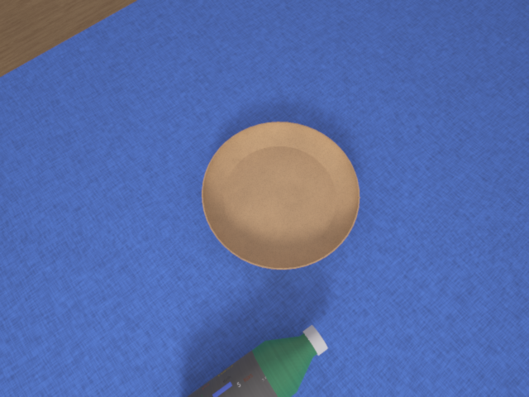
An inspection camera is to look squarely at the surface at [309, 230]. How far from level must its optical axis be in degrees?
90 degrees.
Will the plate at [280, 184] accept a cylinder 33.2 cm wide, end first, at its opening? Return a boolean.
False
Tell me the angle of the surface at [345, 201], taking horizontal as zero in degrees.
32 degrees.
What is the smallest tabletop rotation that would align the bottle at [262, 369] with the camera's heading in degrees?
57 degrees.
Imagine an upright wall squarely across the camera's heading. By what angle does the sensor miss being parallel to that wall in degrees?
70 degrees.
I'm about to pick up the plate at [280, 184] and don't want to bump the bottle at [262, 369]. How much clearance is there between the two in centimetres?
6.7 cm.
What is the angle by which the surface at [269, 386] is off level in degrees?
12 degrees.
